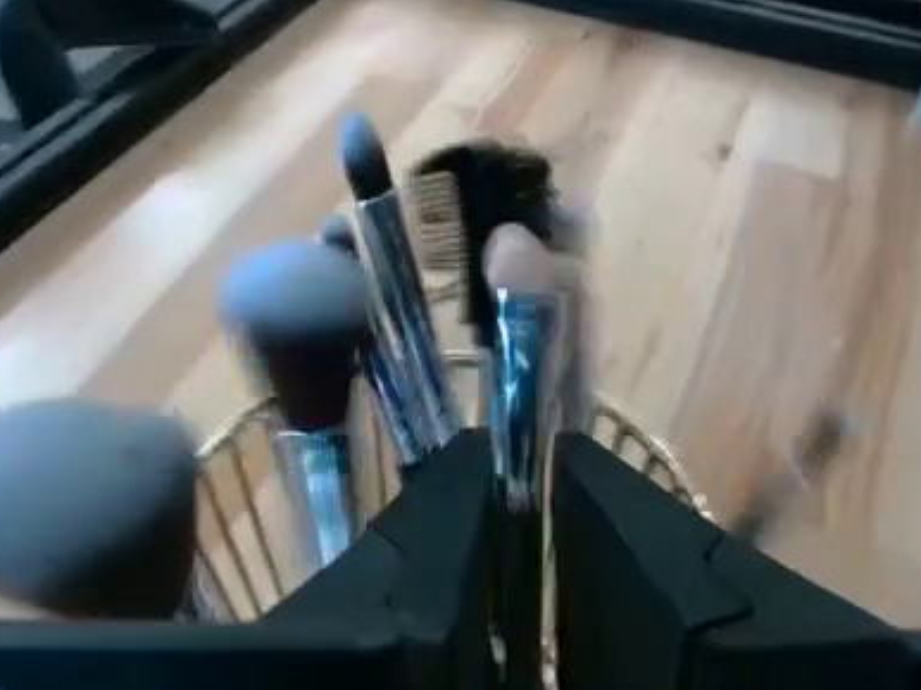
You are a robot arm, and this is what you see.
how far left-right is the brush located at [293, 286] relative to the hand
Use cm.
left: 3.0 centimetres
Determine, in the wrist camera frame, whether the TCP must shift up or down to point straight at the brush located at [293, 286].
up
